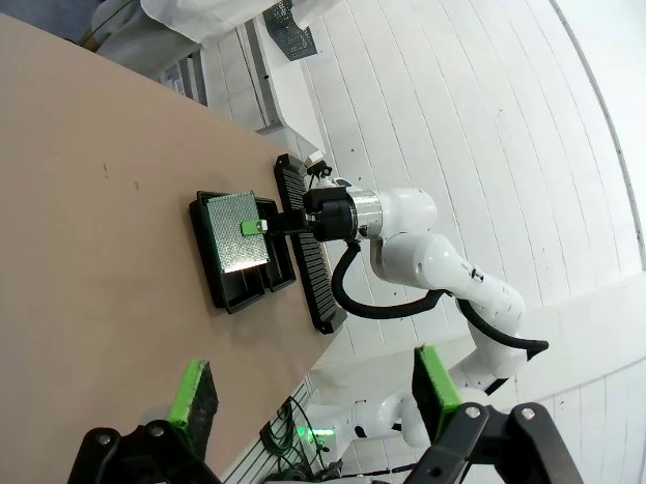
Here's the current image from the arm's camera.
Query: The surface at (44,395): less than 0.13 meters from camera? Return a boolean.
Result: false
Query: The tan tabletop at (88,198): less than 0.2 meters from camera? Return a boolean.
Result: false
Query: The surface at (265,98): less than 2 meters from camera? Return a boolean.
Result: true
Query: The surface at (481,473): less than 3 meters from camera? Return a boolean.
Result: true
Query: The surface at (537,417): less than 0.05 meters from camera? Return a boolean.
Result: false
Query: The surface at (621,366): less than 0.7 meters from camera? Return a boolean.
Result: false
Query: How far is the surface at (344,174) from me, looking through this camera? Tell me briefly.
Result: 2.18 meters.
